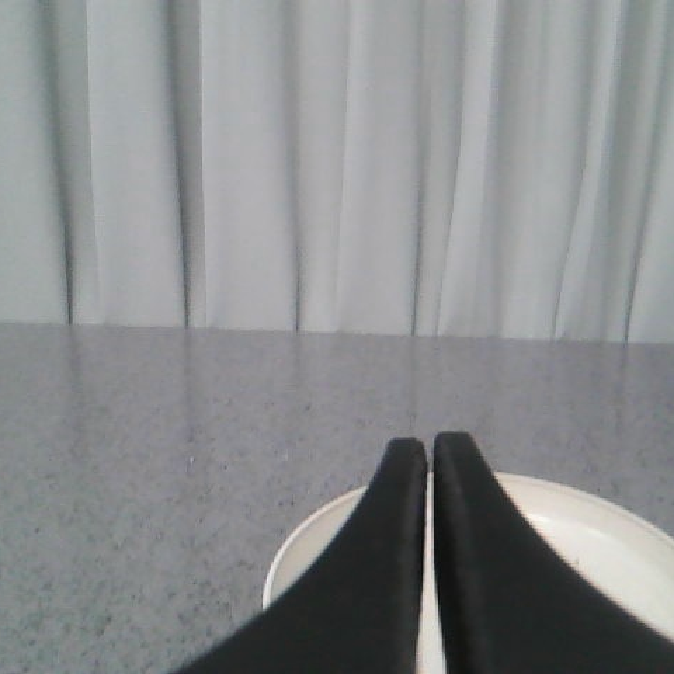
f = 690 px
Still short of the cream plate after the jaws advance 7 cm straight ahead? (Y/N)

Y.

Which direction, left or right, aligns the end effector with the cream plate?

Right.

